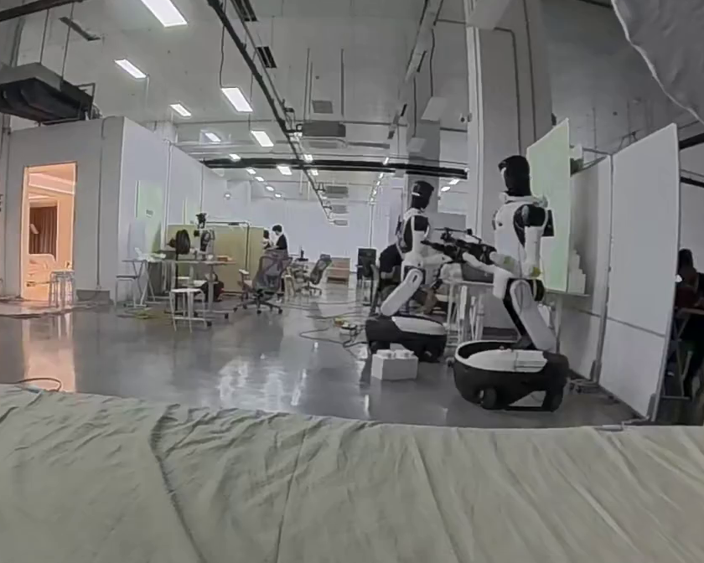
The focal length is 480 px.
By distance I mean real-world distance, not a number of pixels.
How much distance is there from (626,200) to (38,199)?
7627mm

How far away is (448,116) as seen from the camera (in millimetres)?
7452

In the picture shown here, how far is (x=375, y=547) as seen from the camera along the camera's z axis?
514mm

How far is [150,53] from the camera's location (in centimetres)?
676.2

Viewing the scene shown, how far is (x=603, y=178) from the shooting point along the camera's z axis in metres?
3.52

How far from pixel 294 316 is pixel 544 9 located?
592.5 cm

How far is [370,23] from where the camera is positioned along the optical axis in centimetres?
683.1

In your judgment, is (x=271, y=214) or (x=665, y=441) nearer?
(x=665, y=441)

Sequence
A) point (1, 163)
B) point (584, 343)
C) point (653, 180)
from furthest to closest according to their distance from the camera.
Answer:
point (1, 163), point (584, 343), point (653, 180)

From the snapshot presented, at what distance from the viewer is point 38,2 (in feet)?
13.29

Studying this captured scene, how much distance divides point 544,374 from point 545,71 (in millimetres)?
5029

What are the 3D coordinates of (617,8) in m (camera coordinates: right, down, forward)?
(0.751, -0.750, 1.071)

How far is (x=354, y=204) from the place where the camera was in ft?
24.90

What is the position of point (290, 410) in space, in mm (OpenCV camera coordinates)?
(-353, 764, 2730)

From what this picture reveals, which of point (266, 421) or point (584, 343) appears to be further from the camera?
point (584, 343)

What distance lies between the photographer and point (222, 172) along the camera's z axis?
7.60 m

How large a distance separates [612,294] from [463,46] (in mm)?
4982

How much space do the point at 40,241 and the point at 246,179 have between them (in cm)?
348.4

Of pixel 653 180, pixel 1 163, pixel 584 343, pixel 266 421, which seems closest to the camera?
pixel 266 421

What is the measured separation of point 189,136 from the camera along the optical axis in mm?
7778

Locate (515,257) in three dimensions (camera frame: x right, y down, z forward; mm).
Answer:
(1015, -162, 2882)

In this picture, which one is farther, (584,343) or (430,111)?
(430,111)

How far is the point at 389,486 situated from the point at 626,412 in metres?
2.81
